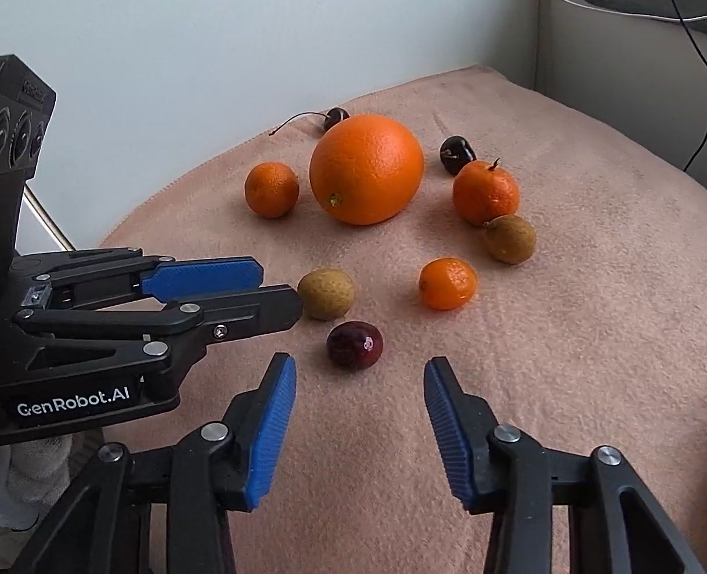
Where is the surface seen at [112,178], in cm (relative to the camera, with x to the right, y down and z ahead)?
(-19.5, -8.6, 23.1)

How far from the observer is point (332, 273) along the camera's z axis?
0.550 ft

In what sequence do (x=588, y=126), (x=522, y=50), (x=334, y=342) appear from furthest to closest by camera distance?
(x=522, y=50)
(x=588, y=126)
(x=334, y=342)

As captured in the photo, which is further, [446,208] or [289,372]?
[446,208]

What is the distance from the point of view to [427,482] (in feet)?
0.40

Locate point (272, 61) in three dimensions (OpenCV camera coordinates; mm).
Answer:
(-67, -184, 246)

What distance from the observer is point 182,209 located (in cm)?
25.4

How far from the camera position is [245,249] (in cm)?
21.4

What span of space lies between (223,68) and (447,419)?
0.28 meters

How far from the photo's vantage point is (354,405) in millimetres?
146

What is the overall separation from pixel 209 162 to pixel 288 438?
9.27 inches

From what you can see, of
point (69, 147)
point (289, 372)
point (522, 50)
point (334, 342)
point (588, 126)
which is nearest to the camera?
point (289, 372)

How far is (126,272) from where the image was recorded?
5.41 inches

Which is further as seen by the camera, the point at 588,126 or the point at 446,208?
the point at 588,126

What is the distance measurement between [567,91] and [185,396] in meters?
0.56

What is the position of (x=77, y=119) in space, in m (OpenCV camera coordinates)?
(-0.205, -0.121, 0.183)

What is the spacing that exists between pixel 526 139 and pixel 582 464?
0.852 ft

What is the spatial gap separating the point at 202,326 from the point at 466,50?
0.41 meters

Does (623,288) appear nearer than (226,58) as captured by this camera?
Yes

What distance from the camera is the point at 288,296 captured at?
0.462 feet

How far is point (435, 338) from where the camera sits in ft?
0.52

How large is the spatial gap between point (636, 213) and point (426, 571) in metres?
0.24

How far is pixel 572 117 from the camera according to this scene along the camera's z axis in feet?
0.87
